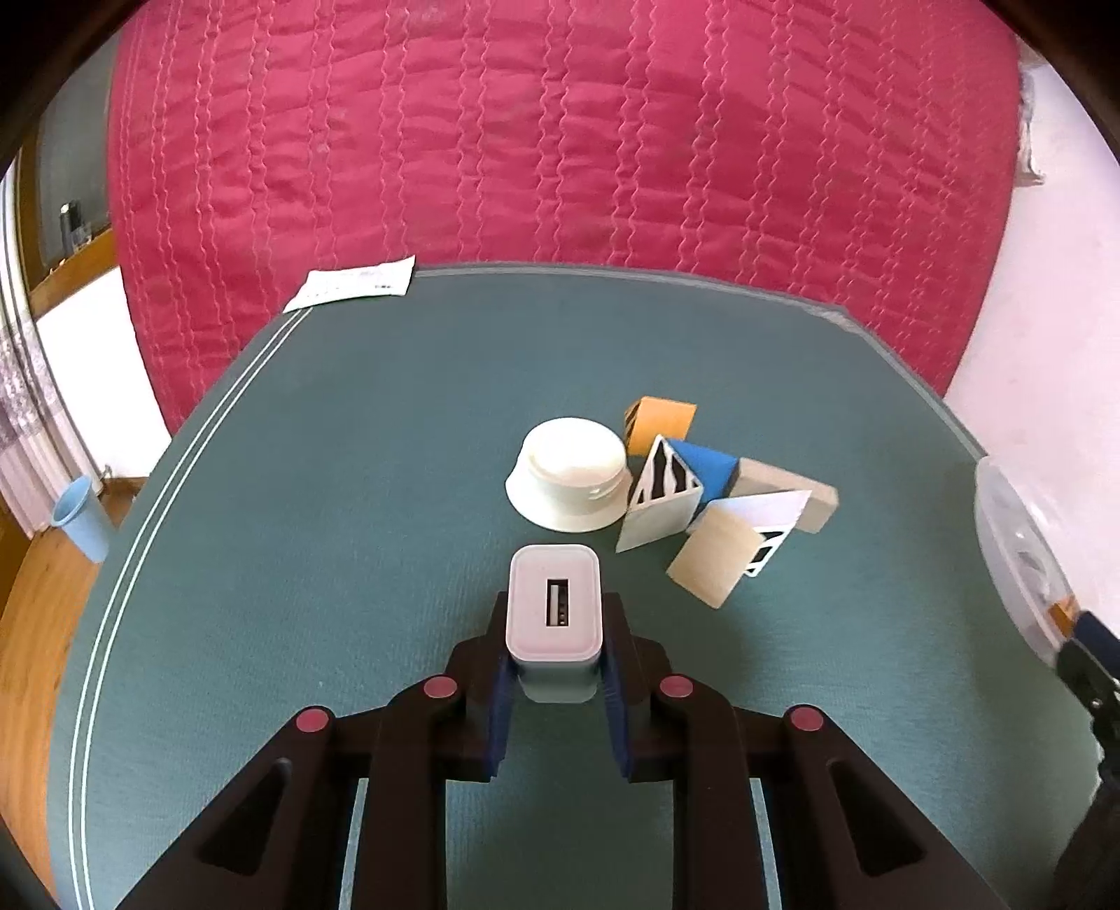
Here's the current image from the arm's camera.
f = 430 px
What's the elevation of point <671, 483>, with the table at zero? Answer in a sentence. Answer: Point <671, 483> is 29 mm above the table.
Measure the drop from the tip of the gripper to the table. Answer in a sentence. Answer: To bring its tips level with the table, the hand must descend 41 mm.
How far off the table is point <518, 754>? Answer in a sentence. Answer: Point <518, 754> is 0 mm above the table.
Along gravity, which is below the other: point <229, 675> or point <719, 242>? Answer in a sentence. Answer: The one that's lower is point <229, 675>.
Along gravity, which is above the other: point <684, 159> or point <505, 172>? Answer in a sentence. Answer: Of point <684, 159> and point <505, 172>, point <684, 159> is higher.
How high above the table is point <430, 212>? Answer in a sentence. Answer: Point <430, 212> is 69 mm above the table.
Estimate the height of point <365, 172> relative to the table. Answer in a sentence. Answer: Measured up from the table, point <365, 172> is at 135 mm.
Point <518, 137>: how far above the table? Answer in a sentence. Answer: Point <518, 137> is 168 mm above the table.
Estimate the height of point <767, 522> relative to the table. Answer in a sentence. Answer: Measured up from the table, point <767, 522> is at 31 mm.
